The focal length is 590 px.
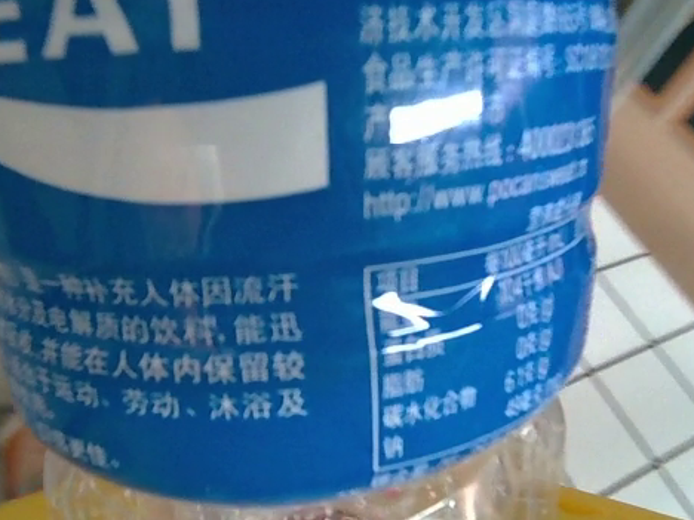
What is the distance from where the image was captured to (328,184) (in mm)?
50

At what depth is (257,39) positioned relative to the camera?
0.151 feet

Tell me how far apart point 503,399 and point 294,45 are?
4.0 centimetres

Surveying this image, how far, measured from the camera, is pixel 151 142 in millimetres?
48

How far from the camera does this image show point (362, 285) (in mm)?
53

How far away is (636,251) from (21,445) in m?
0.687

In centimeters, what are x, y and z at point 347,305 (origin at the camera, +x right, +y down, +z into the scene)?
(0.0, 0.4, 5.3)

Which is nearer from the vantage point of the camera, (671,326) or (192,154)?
(192,154)

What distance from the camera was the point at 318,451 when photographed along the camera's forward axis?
5.4 centimetres

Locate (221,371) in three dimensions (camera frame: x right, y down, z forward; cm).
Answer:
(-1.1, 1.0, 5.3)

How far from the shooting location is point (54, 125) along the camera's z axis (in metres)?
0.049

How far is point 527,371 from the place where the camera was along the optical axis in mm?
63

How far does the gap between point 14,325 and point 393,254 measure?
3.9cm

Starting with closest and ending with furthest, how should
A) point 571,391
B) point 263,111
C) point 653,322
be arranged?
point 263,111, point 571,391, point 653,322

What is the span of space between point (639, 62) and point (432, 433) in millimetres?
810

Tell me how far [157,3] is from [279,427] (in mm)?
37

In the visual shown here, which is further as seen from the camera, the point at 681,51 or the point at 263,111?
the point at 681,51

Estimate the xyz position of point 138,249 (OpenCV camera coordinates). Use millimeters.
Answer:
(-18, -1, 50)

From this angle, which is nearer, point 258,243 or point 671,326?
point 258,243

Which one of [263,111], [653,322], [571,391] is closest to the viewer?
[263,111]

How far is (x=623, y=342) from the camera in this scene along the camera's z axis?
2.084ft

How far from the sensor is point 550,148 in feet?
0.197

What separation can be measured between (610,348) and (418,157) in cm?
64.2
